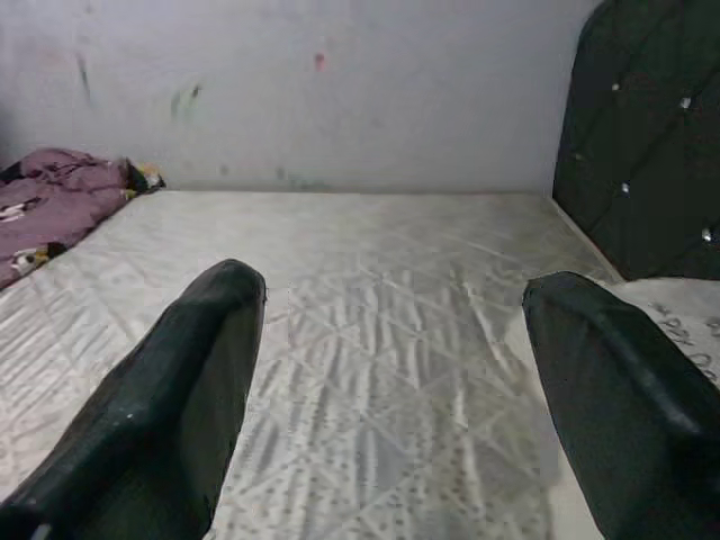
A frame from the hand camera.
Which sits in front relative to the camera, the spot at pixel (668, 30) or the spot at pixel (53, 182)?
Options: the spot at pixel (53, 182) | the spot at pixel (668, 30)
Answer: the spot at pixel (668, 30)
Which of these two is further from the camera: the spot at pixel (465, 479), the spot at pixel (605, 369)?
Options: the spot at pixel (465, 479) | the spot at pixel (605, 369)
Answer: the spot at pixel (465, 479)
So is the spot at pixel (44, 290) further from the camera than 0.5 meters, would you say?
Options: No | Yes
Answer: Yes
At what distance from the camera does the spot at pixel (502, 433) appear?
Options: 0.615 meters | 0.413 meters | 0.277 meters
Answer: 0.615 meters
camera to the spot at pixel (432, 423) distance pls
Options: 0.630 meters | 1.020 meters
Answer: 0.630 meters
